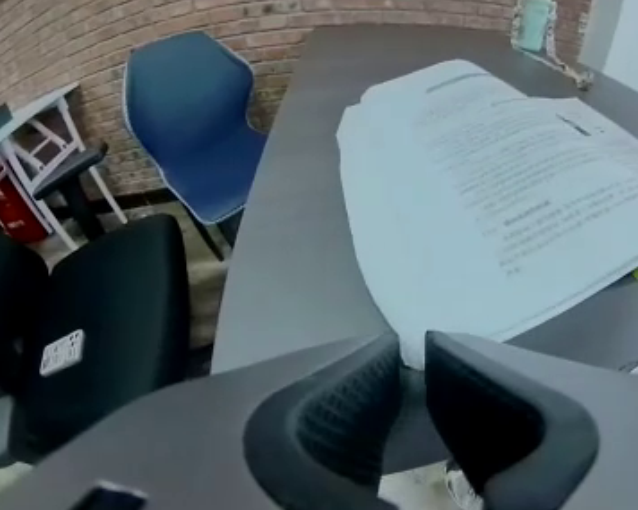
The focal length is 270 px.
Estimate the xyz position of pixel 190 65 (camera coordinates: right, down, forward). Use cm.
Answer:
(-50.6, -63.7, 84.9)

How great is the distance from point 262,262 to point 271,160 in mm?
118

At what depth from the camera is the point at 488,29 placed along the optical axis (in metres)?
0.800

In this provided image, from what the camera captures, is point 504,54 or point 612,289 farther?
point 504,54

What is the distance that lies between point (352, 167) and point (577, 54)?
1.791m

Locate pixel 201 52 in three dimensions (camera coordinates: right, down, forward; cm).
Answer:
(-48.4, -70.0, 85.5)

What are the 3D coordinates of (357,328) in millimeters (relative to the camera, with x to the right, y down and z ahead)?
(18, 37, 138)

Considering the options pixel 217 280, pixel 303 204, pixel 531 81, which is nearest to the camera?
pixel 303 204

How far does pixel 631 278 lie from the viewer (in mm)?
102

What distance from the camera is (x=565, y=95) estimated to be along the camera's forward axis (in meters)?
0.285

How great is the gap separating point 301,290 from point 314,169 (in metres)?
0.118

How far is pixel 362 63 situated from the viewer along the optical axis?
1.496 feet

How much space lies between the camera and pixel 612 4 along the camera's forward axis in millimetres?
434

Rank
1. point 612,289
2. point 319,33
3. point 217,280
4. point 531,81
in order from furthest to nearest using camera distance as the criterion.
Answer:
point 217,280 → point 319,33 → point 531,81 → point 612,289

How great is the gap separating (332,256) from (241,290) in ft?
0.185

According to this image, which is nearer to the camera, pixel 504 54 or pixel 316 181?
pixel 316 181

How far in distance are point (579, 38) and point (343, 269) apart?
6.054 feet

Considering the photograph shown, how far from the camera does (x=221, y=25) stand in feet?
3.090

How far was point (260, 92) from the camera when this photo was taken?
117.6 cm

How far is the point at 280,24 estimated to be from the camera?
930mm

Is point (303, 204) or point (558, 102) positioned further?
point (558, 102)

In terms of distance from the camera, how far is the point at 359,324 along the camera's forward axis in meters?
0.139

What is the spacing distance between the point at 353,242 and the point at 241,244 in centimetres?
7.5
